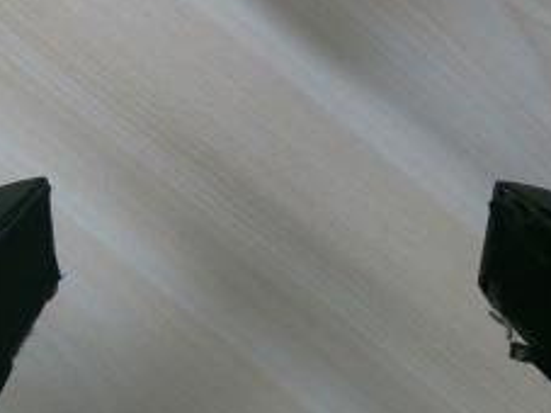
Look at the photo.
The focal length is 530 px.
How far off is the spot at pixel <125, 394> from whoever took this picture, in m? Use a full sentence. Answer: Looking through the camera, the spot at pixel <125, 394> is about 0.172 metres away.
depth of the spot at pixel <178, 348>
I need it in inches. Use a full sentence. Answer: In this image, the depth of the spot at pixel <178, 348> is roughly 6.8 inches.
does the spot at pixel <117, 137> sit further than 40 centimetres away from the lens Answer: no
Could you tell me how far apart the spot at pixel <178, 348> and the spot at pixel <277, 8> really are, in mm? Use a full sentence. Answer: In the real scene, the spot at pixel <178, 348> and the spot at pixel <277, 8> are separated by 118 millimetres, point to point.
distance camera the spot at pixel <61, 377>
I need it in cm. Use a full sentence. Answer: The camera sees the spot at pixel <61, 377> at a depth of 16.9 centimetres.
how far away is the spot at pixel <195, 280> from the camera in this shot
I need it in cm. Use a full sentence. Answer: The distance from the camera to the spot at pixel <195, 280> is 17.4 centimetres.
